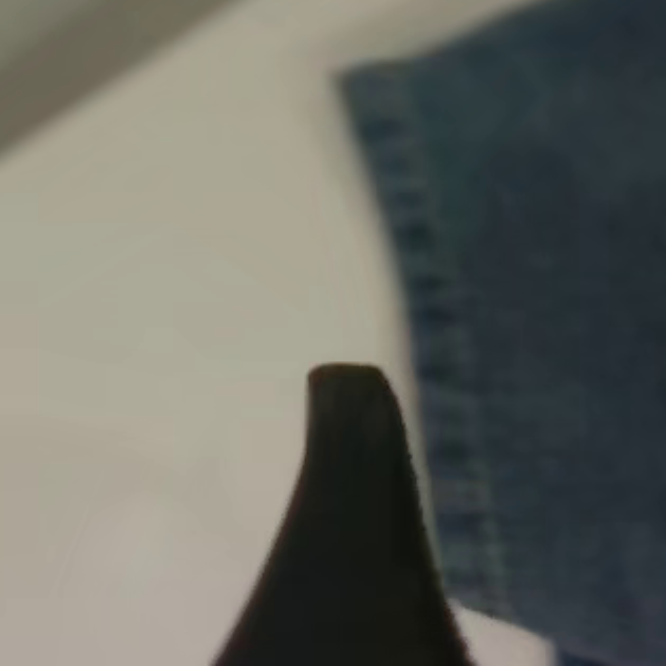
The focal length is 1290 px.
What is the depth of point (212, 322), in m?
0.404
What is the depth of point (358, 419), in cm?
11.3
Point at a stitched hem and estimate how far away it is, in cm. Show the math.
Pixel: (377, 100)
Endpoints: (376, 65), (489, 614)
Apparent size = sqrt((489 - 376)^2 + (614 - 65)^2) = 561 px
Physical size ≈ 16.1 cm
Distance from the camera = focal length * physical size / apparent size = 1290 * 16.1 / 561 = 37.0 cm
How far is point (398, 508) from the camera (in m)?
0.100
